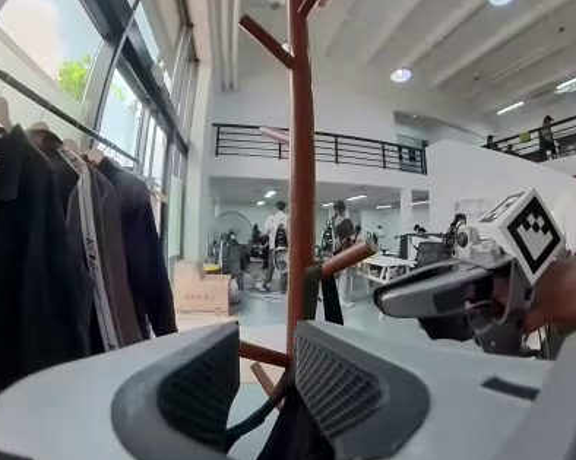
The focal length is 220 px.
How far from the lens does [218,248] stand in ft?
11.959

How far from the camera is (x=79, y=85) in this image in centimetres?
80.9

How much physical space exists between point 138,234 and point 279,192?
439.3 centimetres

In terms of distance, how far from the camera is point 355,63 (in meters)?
4.764

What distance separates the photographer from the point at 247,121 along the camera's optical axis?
4.494 metres

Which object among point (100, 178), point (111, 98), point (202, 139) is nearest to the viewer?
point (100, 178)

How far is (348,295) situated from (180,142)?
3.717m

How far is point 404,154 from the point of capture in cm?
541.8

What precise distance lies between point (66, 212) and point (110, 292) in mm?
216

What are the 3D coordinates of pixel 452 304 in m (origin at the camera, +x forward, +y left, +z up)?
(0.174, -0.149, -0.068)

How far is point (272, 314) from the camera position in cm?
292.9

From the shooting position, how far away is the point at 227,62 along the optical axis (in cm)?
370.4

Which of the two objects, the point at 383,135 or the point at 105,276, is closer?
the point at 105,276

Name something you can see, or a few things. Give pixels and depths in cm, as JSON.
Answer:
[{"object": "pole", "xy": [300, 138], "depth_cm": 25.4}]

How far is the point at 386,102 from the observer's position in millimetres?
5022

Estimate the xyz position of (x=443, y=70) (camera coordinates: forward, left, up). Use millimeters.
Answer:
(4388, -4183, 4057)

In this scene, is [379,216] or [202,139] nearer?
[202,139]

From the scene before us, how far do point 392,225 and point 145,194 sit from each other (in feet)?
19.989
